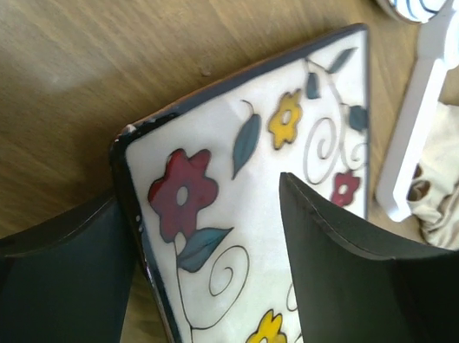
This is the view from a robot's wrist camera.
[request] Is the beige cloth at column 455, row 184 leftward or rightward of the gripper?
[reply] right
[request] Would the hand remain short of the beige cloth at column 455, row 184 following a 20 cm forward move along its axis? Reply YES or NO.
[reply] NO
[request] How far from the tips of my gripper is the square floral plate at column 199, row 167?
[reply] 0.9 cm
